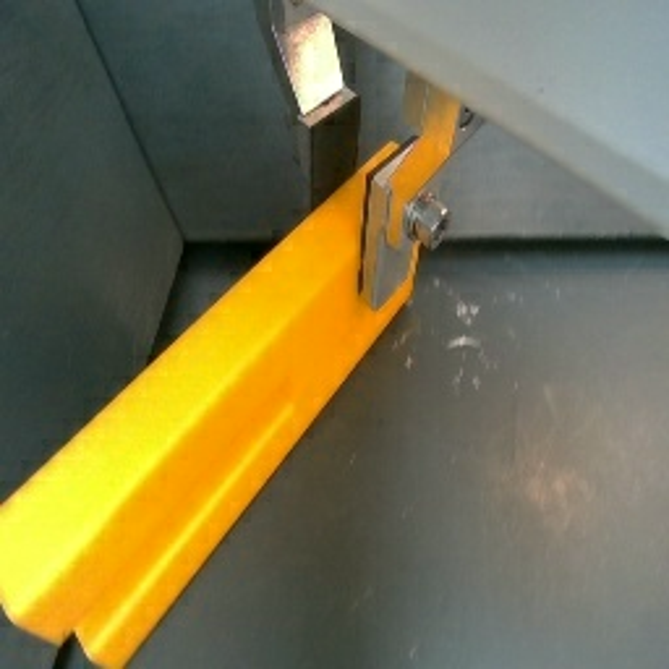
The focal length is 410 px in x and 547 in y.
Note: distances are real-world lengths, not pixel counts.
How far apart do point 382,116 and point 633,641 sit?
17.6 centimetres

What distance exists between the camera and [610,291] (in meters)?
0.191

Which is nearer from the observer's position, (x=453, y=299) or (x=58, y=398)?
(x=58, y=398)

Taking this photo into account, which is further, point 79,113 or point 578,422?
point 79,113

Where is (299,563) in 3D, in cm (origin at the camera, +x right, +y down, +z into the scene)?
(-0.9, 5.5, 13.3)

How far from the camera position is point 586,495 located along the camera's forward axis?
141mm

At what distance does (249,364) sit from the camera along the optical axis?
0.117 meters

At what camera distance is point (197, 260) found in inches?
8.22

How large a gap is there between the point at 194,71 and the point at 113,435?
0.150 meters

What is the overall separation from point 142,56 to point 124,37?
0.011 m

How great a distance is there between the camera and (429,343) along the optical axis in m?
0.178

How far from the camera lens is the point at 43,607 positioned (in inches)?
3.60

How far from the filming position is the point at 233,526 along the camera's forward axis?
140 millimetres

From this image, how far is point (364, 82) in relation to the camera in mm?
195

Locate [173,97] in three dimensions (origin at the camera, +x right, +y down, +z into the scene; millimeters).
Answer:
(-75, -88, 200)

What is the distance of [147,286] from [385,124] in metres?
0.123

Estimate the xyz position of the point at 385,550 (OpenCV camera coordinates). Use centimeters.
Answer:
(1.9, 5.3, 13.4)

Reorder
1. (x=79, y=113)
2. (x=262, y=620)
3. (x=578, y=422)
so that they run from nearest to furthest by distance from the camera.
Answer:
(x=262, y=620) → (x=578, y=422) → (x=79, y=113)

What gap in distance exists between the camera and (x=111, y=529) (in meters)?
0.099

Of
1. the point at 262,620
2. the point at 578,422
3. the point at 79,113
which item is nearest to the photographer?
the point at 262,620

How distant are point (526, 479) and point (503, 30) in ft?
0.400

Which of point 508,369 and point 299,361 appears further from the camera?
point 508,369

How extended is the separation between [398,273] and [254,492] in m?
0.078
